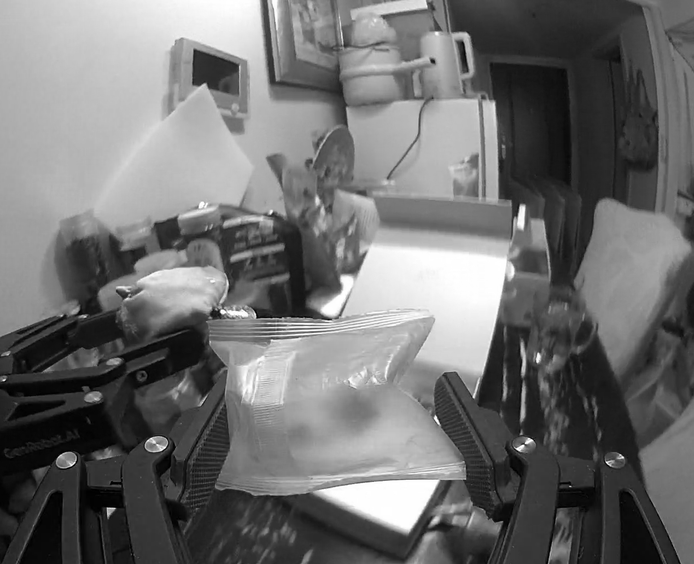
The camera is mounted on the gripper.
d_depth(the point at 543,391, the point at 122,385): 12 inches.
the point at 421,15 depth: 37 inches.
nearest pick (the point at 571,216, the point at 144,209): The point at 144,209.
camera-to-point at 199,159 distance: 22 inches.
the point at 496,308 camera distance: 16 inches.
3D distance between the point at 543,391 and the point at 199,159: 28 inches.
